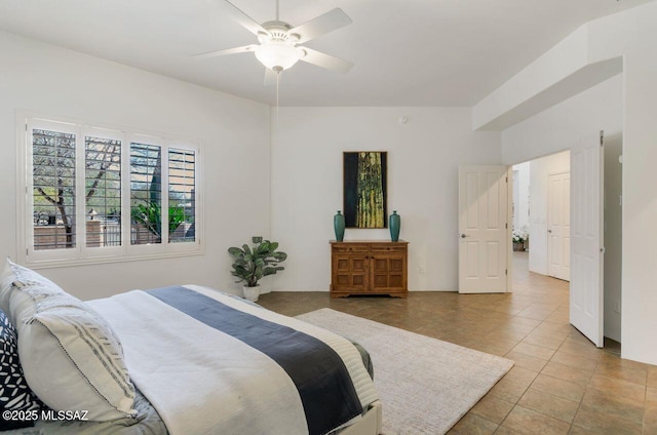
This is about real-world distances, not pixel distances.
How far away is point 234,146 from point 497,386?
422 cm

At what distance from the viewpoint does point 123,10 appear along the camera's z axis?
8.85 feet

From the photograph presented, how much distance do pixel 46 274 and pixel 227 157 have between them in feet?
8.02

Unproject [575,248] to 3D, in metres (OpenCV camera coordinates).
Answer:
(2.72, 0.34, 3.57)

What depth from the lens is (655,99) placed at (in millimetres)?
2650

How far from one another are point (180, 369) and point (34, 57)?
3.63 m

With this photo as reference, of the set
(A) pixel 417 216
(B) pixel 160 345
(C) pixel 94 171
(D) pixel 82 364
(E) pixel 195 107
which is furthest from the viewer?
(A) pixel 417 216

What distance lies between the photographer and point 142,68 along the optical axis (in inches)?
149

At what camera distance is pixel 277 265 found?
520cm

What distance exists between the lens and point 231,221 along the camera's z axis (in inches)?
187

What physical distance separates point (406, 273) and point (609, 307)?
228cm

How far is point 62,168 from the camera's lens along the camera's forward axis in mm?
3312

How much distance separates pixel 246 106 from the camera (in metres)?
4.89

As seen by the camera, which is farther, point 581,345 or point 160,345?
point 581,345

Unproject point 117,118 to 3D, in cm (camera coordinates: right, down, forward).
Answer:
(-239, -112, 367)

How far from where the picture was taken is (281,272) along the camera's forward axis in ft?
17.2

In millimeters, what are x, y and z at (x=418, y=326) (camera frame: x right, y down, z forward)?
(996, 1213, 3600)

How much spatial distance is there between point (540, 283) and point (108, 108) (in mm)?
6937

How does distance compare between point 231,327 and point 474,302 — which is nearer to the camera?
point 231,327

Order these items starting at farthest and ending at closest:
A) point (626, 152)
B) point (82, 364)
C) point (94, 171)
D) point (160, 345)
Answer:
1. point (94, 171)
2. point (626, 152)
3. point (160, 345)
4. point (82, 364)

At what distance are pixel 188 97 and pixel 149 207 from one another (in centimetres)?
153

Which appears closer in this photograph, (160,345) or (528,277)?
(160,345)

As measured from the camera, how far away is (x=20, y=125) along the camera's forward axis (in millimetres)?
3070
